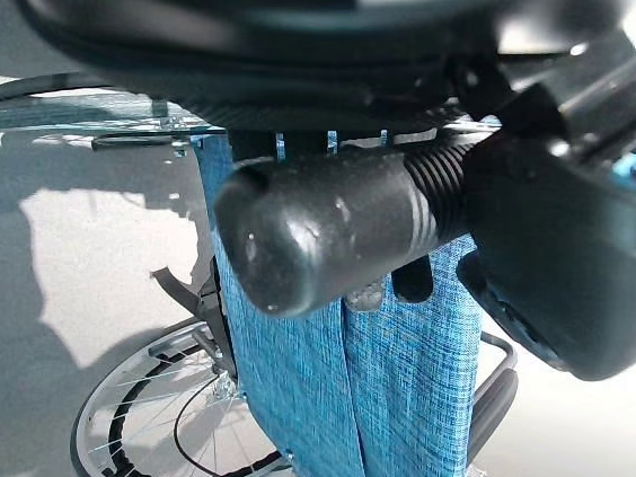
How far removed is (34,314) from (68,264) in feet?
0.34

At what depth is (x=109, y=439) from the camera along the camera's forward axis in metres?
0.56

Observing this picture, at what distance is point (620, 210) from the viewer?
0.05m

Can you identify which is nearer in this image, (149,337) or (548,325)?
(548,325)

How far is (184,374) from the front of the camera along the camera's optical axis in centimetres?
68.6

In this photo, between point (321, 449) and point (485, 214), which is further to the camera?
point (321, 449)

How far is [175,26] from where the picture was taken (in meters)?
0.05

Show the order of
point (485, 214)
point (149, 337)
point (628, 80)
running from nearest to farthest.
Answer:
point (628, 80) < point (485, 214) < point (149, 337)

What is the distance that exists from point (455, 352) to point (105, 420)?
64.4 centimetres

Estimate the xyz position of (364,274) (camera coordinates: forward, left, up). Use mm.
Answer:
(67, -9, -7)

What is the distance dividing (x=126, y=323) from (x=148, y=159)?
36.0 cm

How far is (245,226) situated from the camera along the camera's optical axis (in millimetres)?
62

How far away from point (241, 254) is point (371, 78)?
3.9 cm

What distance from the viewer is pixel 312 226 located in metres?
0.06

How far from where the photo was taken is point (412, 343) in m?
0.23

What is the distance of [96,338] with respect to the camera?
722 millimetres

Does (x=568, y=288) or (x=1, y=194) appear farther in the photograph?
(x=1, y=194)

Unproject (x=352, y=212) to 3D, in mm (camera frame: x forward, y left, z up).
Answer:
(65, -7, 5)

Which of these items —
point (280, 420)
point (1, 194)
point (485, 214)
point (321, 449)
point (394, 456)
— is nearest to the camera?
point (485, 214)

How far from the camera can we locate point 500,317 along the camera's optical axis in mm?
83

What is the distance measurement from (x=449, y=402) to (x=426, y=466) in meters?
0.07

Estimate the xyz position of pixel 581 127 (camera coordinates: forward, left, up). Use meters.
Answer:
(0.051, -0.041, 0.017)

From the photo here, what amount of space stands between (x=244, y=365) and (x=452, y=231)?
19.24 inches
